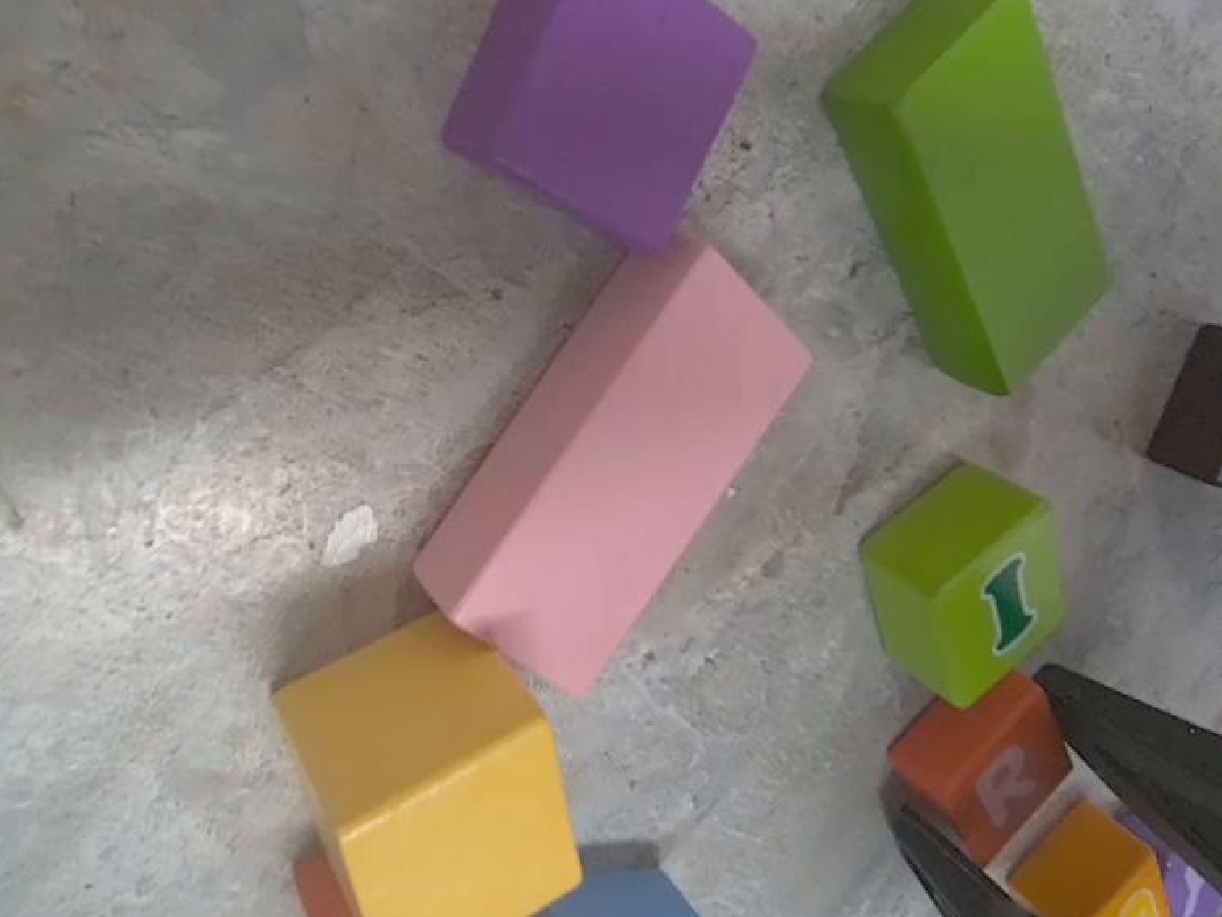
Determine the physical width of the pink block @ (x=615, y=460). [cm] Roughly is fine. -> 3 cm
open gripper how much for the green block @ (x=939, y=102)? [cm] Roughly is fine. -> 3 cm
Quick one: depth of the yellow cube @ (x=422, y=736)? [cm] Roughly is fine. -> 14 cm
